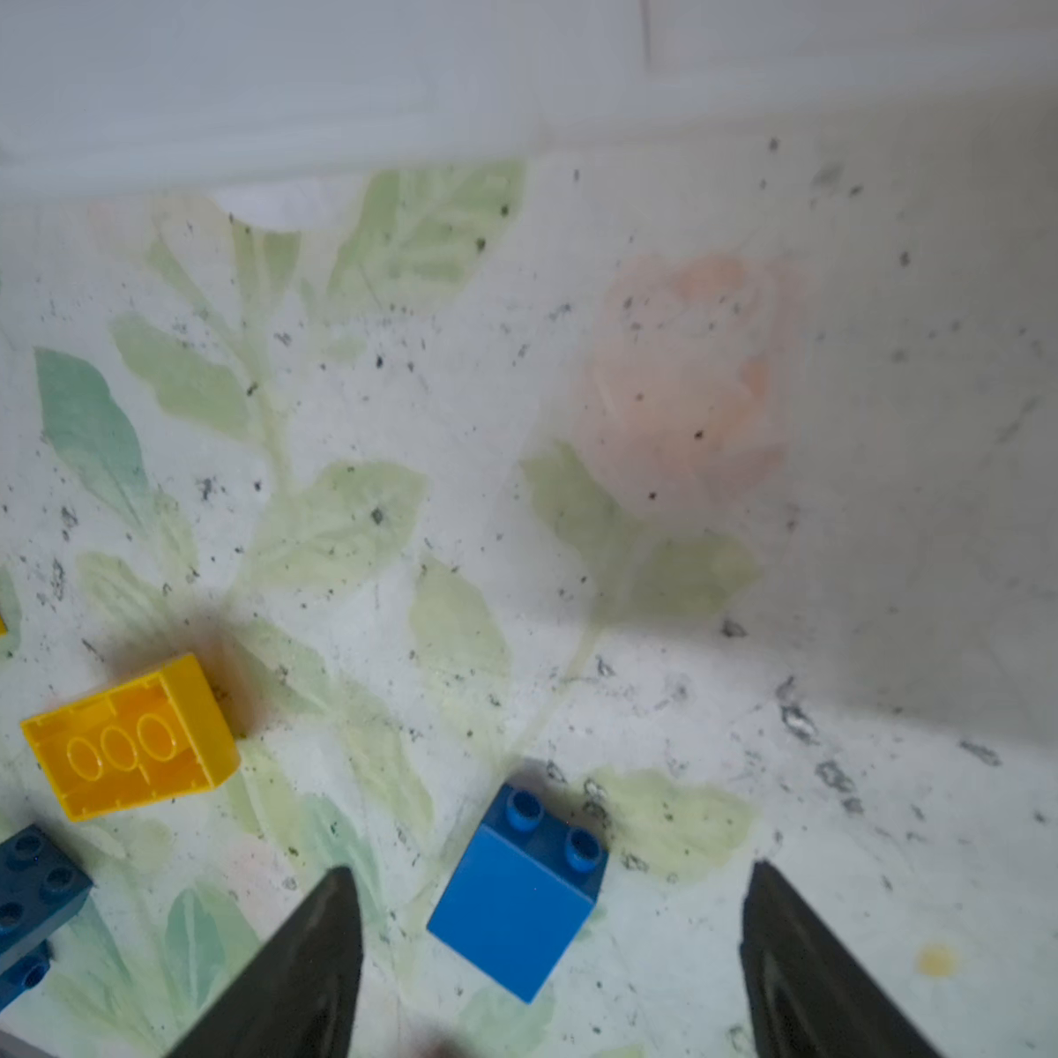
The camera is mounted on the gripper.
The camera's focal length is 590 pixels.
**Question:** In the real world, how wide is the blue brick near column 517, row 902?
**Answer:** 31 millimeters

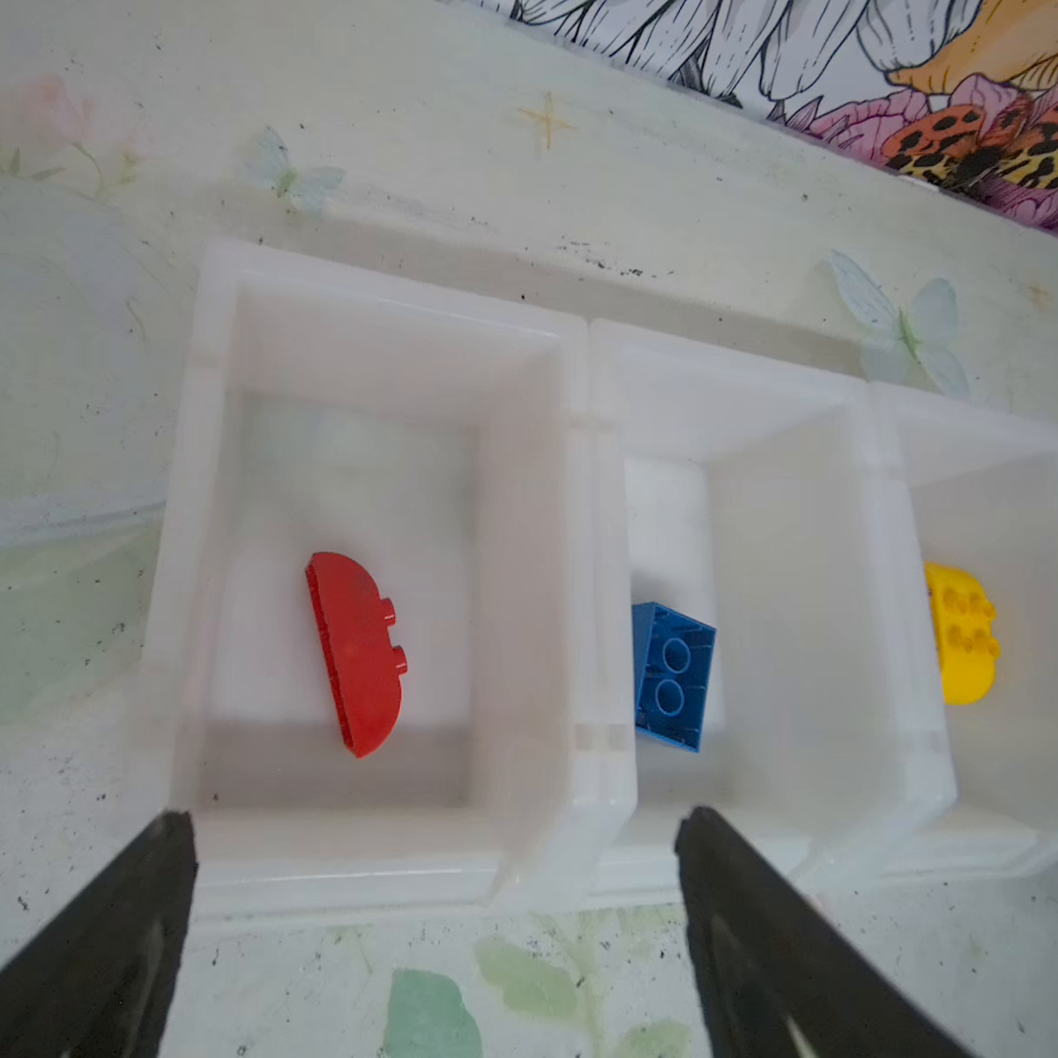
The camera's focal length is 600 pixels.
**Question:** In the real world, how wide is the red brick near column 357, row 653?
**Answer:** 22 millimeters

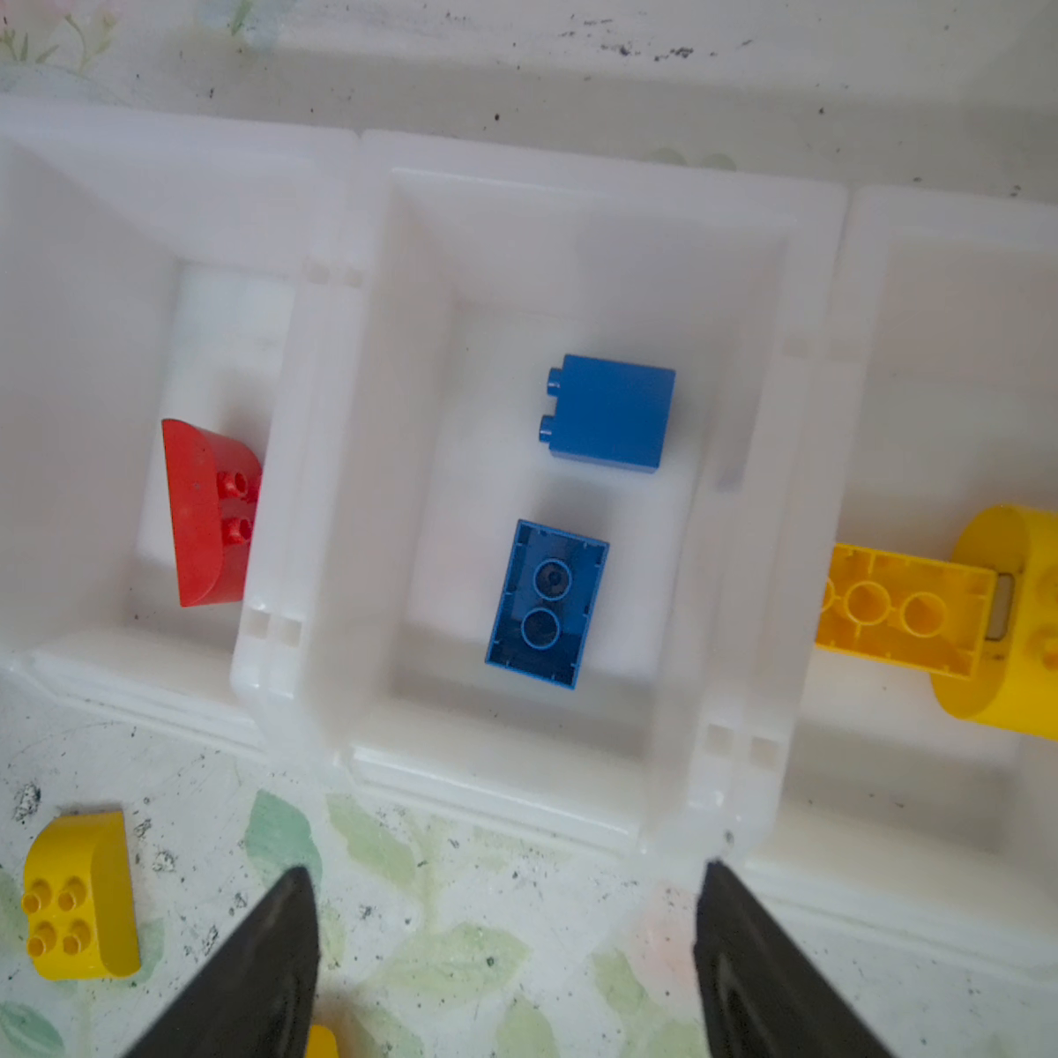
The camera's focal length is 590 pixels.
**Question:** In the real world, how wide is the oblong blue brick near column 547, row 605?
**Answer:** 32 millimeters

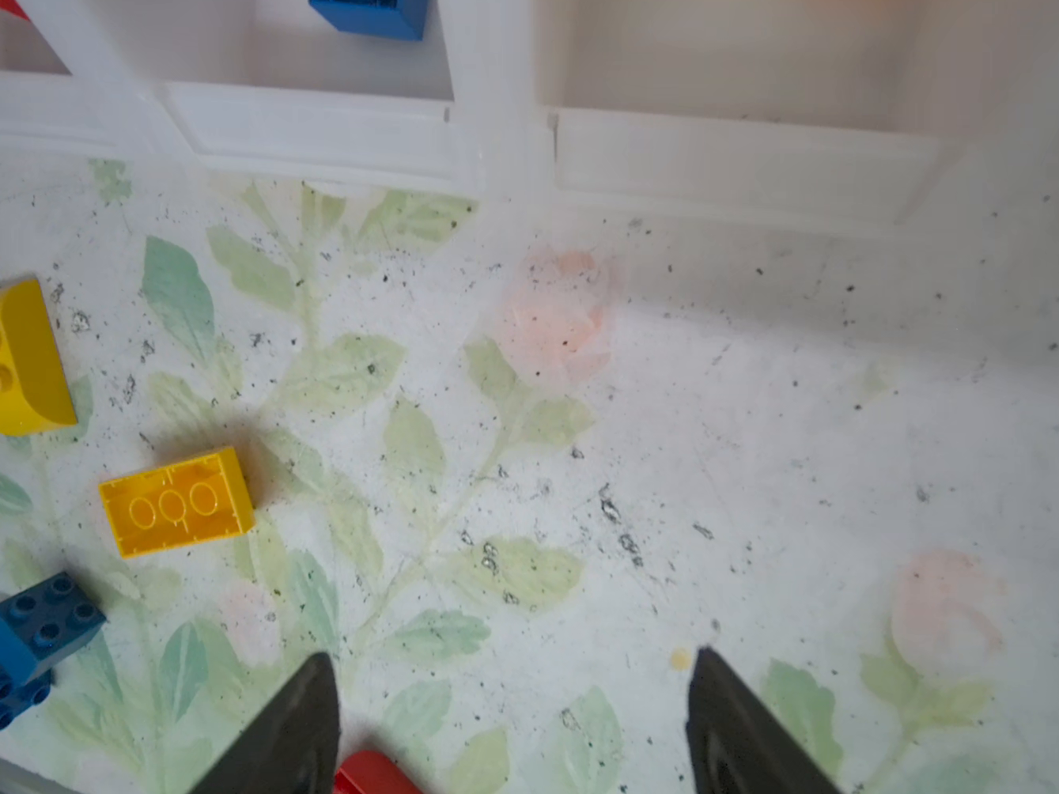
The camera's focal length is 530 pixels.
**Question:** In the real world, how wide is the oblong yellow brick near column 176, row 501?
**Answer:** 32 millimeters

